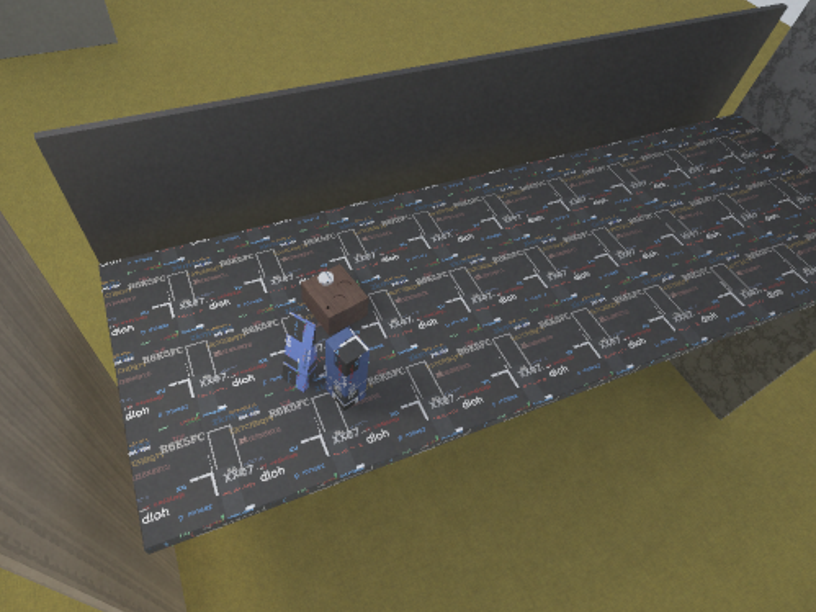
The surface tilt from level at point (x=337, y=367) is 89 degrees.
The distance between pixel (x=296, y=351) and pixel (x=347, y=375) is 125 mm.
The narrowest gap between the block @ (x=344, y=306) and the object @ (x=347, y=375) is 105 mm.
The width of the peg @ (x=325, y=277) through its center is 32 mm.
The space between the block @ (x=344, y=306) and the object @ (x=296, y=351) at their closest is 92 mm.
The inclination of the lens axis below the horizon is 52 degrees.
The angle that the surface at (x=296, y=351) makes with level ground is 76 degrees.
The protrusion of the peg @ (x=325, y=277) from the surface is 7 mm.
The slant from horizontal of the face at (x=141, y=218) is 90 degrees.
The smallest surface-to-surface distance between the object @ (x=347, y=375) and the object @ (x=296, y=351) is 31 mm.
